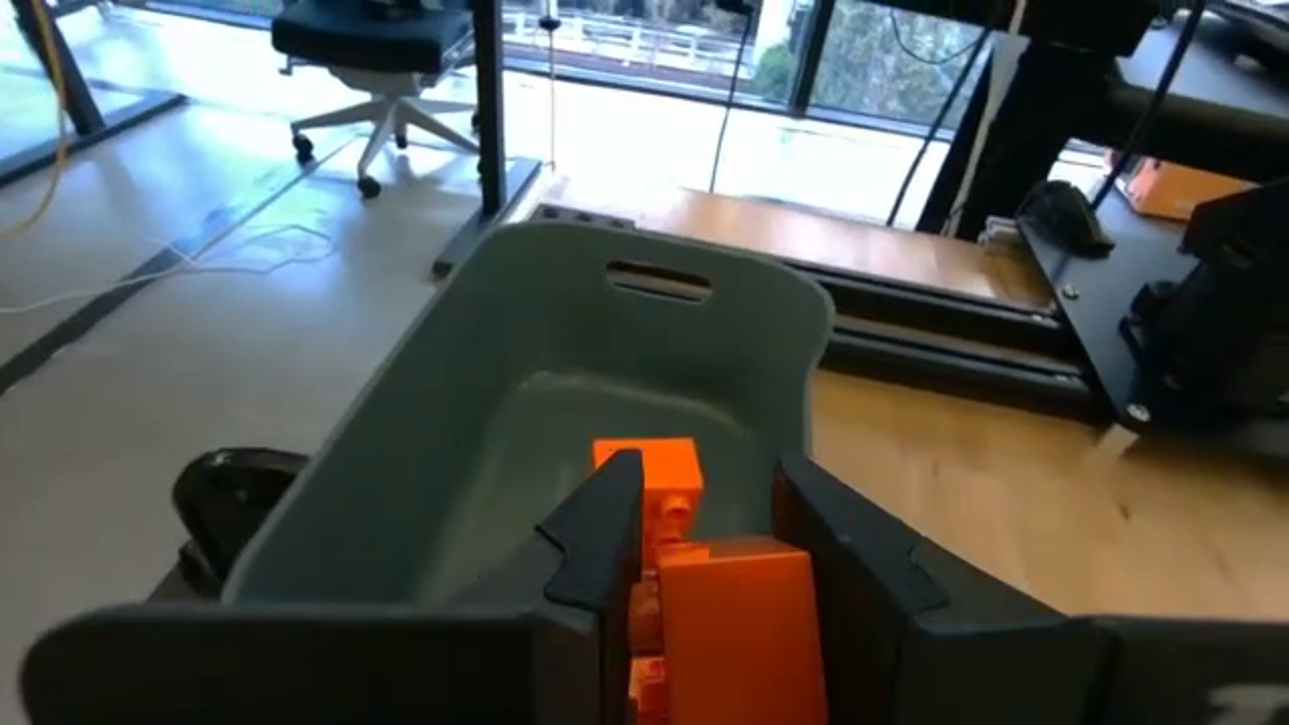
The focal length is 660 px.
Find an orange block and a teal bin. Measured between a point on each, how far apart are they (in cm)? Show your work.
Orange block: at (740, 621), depth ~ 7.4 cm
Teal bin: at (552, 355), depth ~ 31.5 cm
Gap in the image plane ~ 6.7 cm
Depth gap = 31.5 - 7.4 = 24.1 cm
Straight-line distance = sqrt(gap in the image plane**2 + depth gap**2) = sqrt(6.7**2 + 24.1**2) = 25.0 cm
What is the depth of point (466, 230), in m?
2.059
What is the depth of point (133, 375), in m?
1.431
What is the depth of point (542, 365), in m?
0.315
